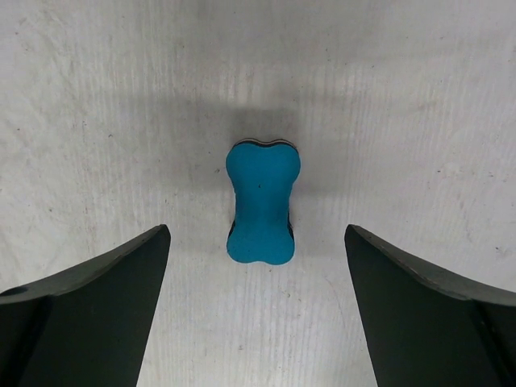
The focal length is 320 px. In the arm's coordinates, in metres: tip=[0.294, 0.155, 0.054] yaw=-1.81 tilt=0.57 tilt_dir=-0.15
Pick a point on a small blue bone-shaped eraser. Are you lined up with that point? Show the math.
Small blue bone-shaped eraser: pixel (262, 169)
Spot straight below the gripper: (259, 215)
Error right in the picture ≈ 0.002 m
Error up in the picture ≈ 0.026 m
Picture right, in the arm's axes = (cos(yaw), sin(yaw)) = (cos(-1.81), sin(-1.81)) = (-0.237, -0.972)
Picture up, in the arm's axes = (-sin(yaw), cos(yaw)) = (0.972, -0.237)
Move = error right × picture right + error up × picture up = 0.002 × (-0.237, -0.972) + 0.026 × (0.972, -0.237) = (0.025, -0.008) m
New position = tip + move = (0.294, 0.155) + (0.025, -0.008) = (0.319, 0.147) m
Length of the move = √(0.025² + (-0.008)²) = 0.026 m
Lined up (within 0.02 m)? 0.026 ≥ 0.02, so no
